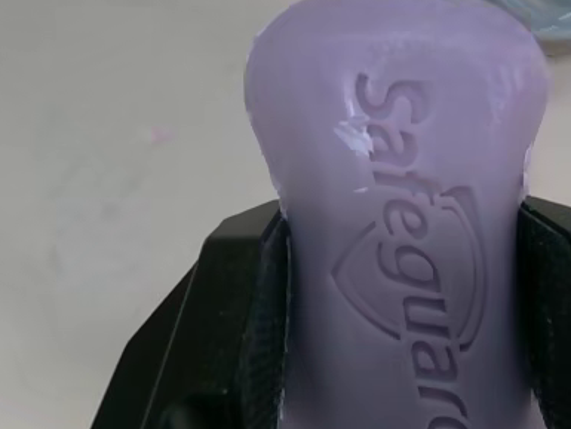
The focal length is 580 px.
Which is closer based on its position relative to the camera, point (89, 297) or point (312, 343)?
point (312, 343)

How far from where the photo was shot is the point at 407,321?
78 millimetres

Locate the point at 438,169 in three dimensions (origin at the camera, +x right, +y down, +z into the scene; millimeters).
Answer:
(21, -6, 79)

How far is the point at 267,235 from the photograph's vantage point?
79 millimetres

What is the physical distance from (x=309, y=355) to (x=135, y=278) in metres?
0.06

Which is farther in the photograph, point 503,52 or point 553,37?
point 553,37

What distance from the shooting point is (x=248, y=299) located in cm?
6.7

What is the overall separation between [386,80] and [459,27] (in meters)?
0.02

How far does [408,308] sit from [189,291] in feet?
0.10

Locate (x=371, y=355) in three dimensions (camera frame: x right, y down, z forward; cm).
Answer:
(1.2, 1.9, 7.9)

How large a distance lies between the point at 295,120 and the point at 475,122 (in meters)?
0.03

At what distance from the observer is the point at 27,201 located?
13.7 centimetres

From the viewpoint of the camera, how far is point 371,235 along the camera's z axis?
3.13 inches

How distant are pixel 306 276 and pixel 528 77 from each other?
0.05m

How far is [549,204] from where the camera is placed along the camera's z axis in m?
0.08

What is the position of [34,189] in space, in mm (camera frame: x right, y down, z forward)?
(-57, -6, 138)

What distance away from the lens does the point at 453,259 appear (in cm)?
7.7

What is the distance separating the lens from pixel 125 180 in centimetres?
13.8

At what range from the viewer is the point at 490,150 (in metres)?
0.08

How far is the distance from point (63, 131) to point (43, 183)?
0.043 feet

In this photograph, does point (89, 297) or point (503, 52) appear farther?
point (89, 297)
